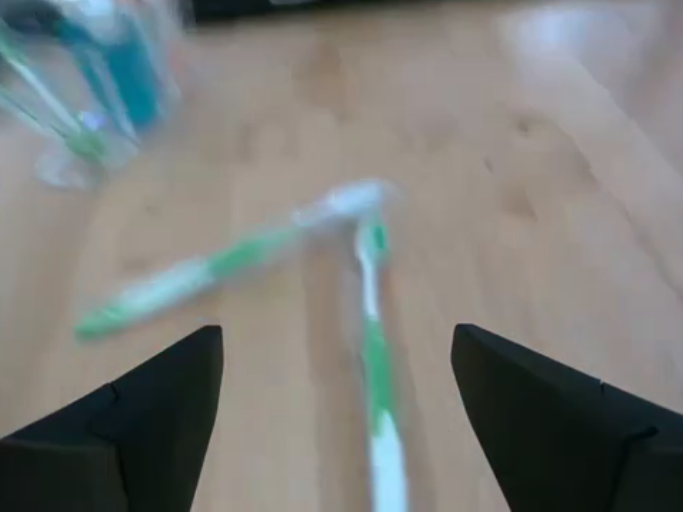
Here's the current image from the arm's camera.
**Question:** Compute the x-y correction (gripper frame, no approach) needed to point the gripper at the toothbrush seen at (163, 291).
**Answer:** You'd move 8.5 centimetres left and 5.2 centimetres down.

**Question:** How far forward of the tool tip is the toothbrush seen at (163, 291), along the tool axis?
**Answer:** 14.7 centimetres forward.

